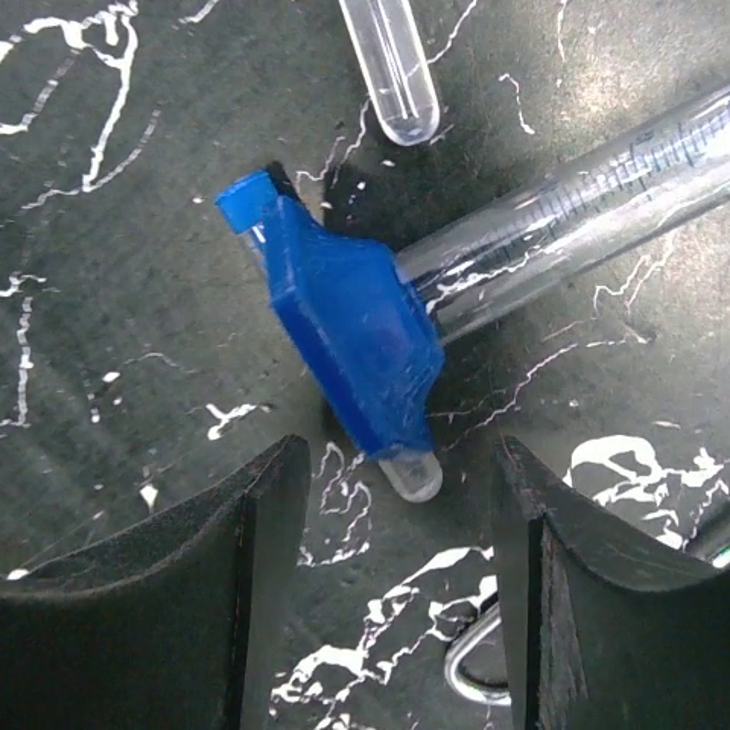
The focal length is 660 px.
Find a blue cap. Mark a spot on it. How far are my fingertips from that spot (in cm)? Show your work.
Where the fingertips would meet: pixel (393, 450), depth ≈ 14.9 cm
Blue cap: pixel (349, 311), depth ≈ 11.1 cm
Forward = object depth - fingertip depth = 11.1 - 14.9 = -3.8 cm
Right of the fingertips ≈ -0.6 cm
Down from the fingertips ≈ -2.8 cm
Distance = √(forward² + right² + down²) = √((-3.8)² + (-0.6)² + (-2.8)²) = 4.8 cm
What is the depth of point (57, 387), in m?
0.17
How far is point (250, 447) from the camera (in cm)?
17.1
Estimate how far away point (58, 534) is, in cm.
18.7
